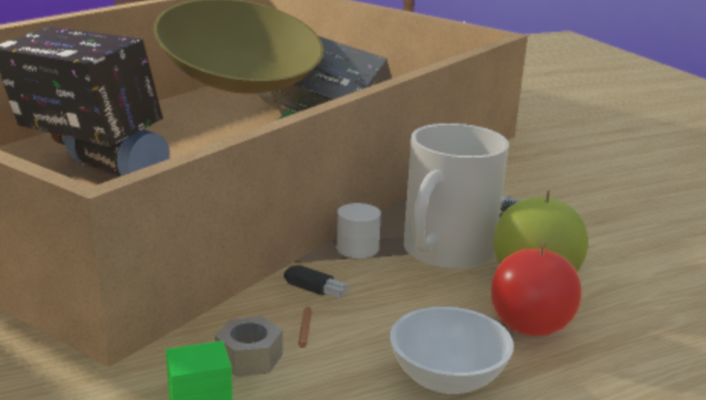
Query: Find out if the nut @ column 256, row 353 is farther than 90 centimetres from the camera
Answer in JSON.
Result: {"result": false}
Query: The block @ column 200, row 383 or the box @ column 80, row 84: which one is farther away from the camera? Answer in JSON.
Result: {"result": "box"}
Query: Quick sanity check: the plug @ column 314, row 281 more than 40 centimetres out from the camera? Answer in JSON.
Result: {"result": true}
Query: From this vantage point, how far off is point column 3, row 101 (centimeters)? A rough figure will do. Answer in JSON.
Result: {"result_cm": 88}
